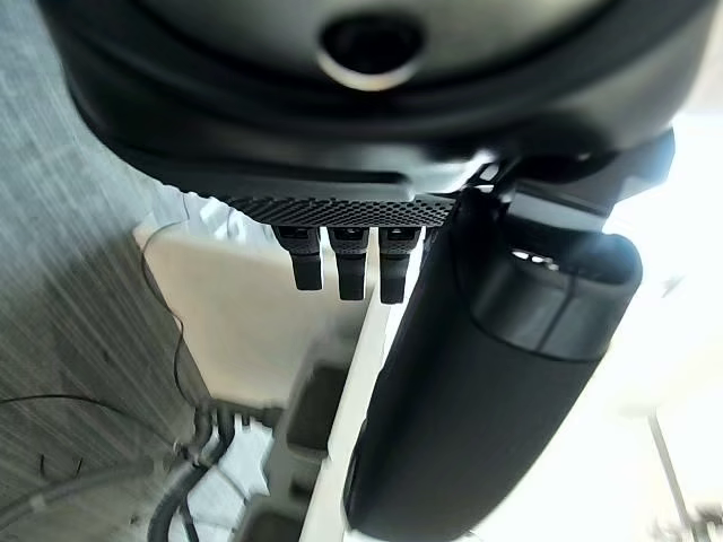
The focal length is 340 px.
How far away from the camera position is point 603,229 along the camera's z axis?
0.200 ft

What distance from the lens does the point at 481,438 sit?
73mm

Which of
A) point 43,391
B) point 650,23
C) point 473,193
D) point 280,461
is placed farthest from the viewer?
point 43,391

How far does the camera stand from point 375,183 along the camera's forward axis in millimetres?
61

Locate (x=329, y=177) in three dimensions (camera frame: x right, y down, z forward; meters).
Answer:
(-0.009, -0.019, 0.061)

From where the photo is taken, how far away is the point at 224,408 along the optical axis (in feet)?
2.693

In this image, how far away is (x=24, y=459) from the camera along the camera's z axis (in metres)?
0.720

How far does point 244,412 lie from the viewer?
2.675ft

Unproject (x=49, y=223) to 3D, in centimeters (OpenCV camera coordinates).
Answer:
(-66.4, -12.4, 68.8)

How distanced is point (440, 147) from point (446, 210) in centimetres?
4.4

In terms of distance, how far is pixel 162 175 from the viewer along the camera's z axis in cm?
6.4

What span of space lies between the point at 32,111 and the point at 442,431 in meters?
0.917

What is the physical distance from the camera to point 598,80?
1.73 inches

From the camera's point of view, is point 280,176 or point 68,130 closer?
point 280,176

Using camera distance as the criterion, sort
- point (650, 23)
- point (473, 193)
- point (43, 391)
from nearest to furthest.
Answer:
point (650, 23) < point (473, 193) < point (43, 391)

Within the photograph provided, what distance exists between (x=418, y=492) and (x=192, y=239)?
0.927 meters

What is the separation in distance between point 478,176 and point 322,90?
0.099 ft

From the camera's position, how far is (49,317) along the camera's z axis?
72.4cm

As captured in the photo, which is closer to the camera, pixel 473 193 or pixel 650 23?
pixel 650 23

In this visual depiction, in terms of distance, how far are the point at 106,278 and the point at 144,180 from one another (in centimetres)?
27.1

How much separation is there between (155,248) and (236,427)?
0.502 meters

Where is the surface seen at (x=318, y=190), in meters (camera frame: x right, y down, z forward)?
(-0.011, -0.018, 0.064)

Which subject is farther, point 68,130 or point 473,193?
point 68,130
